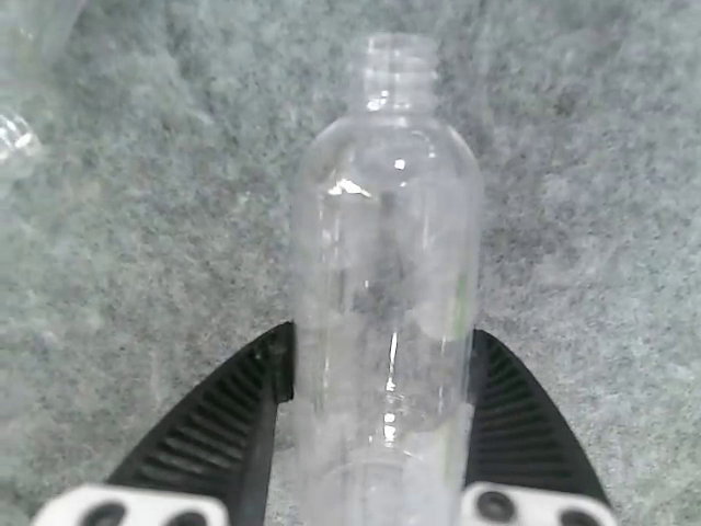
point [399, 406] z distance from camera - 137 mm
point [417, 374] depth from viewpoint - 135 mm
point [471, 256] camera depth - 138 mm
depth at point [383, 88] - 121 mm
sensor-to-point [514, 78] distance - 128 mm
